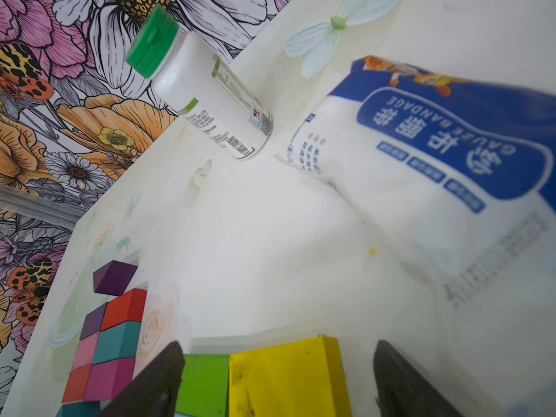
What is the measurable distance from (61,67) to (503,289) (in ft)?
1.849

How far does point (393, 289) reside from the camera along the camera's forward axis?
10.6 cm

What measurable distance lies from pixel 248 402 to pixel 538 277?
0.124 meters

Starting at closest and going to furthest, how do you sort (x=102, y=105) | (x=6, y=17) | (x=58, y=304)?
(x=6, y=17) < (x=102, y=105) < (x=58, y=304)

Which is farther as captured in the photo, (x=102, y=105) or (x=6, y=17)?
(x=102, y=105)

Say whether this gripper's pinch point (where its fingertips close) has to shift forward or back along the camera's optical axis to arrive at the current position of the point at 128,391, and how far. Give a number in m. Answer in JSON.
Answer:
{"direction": "back", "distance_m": 0.027}

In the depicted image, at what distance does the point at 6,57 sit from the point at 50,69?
0.179 feet

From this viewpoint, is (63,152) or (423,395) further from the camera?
(63,152)

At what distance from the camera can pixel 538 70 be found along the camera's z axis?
10.3 centimetres

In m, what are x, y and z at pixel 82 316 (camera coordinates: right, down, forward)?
(-0.298, 0.154, 0.349)

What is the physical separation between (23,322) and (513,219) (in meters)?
0.851

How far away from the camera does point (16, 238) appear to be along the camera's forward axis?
595 mm

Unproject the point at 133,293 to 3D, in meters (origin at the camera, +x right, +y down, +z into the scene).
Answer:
(-0.151, 0.084, 0.242)

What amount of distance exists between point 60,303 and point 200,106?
53.1 centimetres

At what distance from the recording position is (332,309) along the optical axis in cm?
12.0

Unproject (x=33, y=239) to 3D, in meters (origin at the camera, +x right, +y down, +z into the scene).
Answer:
(-0.655, 0.077, 0.620)

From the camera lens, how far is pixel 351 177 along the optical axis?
0.103 meters

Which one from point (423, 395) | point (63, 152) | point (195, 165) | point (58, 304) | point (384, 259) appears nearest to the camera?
point (423, 395)

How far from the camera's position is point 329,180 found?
0.379 ft

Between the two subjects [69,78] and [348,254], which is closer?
[348,254]

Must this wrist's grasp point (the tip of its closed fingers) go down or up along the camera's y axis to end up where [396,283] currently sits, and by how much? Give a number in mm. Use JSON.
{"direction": "up", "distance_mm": 22}

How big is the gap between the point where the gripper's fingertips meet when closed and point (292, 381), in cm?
2.4

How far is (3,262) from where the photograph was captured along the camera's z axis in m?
0.558

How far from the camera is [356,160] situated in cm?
10.1

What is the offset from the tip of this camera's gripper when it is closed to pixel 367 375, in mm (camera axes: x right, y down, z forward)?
(39, 14, 6)

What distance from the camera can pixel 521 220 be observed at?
68mm

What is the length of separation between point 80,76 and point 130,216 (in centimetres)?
23.1
